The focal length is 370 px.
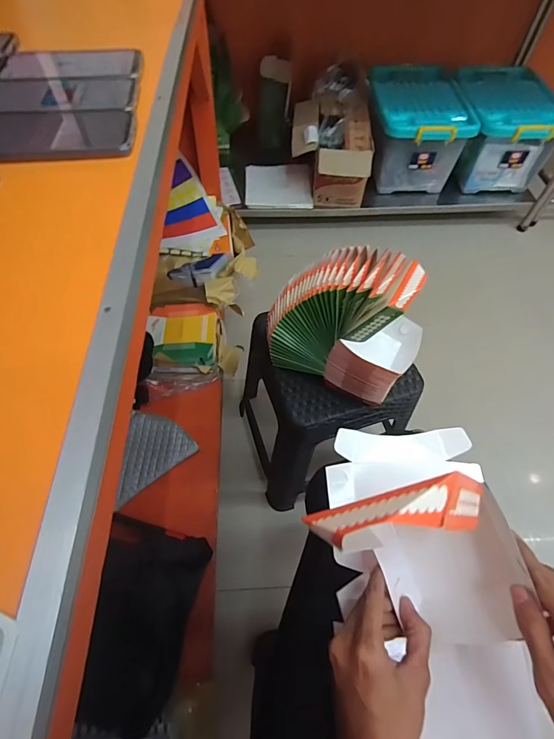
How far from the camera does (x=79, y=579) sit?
195 mm

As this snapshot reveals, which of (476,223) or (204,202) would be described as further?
(476,223)

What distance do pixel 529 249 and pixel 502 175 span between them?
14.95 inches

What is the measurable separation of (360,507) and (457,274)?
5.828 feet

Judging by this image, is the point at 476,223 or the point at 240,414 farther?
the point at 476,223

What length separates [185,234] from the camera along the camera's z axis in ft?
3.335

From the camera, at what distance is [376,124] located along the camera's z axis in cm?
145.1

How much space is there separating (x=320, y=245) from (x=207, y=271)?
0.773m

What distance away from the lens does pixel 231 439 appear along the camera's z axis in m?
1.064

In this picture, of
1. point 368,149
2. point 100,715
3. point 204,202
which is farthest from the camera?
point 368,149

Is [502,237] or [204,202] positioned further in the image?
[502,237]

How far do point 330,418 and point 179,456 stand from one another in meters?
0.412

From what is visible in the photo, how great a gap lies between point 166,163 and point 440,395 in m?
1.868

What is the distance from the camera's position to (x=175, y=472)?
863 mm

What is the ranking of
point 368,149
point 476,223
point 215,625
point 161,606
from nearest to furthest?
point 161,606 < point 215,625 < point 368,149 < point 476,223

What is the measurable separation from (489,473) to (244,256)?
167.0cm

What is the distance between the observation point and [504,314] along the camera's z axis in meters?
1.731

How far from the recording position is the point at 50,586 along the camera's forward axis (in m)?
0.179

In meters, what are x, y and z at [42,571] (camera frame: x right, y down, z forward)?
(-0.117, 0.101, 0.185)

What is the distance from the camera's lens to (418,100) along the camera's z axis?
142.8 centimetres

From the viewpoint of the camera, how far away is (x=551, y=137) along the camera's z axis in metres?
1.331

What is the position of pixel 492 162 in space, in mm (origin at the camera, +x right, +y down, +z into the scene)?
(836, -803, 1435)

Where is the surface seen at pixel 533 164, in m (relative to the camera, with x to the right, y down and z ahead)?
(1.019, -0.815, 1.472)
